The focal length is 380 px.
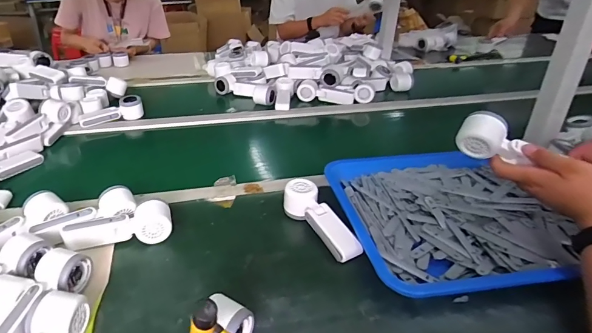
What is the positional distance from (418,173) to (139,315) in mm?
568

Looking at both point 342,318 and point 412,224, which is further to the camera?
point 412,224

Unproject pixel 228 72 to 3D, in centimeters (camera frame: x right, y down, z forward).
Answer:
(-22.5, -31.3, 120.9)

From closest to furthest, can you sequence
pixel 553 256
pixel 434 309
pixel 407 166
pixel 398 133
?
pixel 434 309, pixel 553 256, pixel 407 166, pixel 398 133

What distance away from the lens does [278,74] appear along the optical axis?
1.188m

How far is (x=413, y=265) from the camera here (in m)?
0.602

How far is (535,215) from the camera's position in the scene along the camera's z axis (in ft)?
2.302

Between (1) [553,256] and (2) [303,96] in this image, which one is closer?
(1) [553,256]

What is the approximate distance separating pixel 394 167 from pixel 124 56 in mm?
1179

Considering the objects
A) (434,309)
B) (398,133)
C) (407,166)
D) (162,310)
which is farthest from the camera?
(398,133)

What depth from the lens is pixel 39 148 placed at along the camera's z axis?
79.8 centimetres

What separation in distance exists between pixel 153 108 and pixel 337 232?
1219 mm

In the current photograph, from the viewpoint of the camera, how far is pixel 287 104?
1070 millimetres

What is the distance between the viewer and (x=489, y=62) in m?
1.714

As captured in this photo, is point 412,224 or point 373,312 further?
point 412,224

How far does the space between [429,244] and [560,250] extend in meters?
0.196

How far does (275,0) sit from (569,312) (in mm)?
1812

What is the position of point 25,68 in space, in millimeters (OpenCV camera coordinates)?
(-772, -277, 953)

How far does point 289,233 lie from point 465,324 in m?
0.273

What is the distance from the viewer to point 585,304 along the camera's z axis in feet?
1.746

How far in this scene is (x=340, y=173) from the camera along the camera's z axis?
77.9cm

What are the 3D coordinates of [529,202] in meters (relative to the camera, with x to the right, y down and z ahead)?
(0.389, 0.058, 0.713)

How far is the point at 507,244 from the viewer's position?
0.644 m
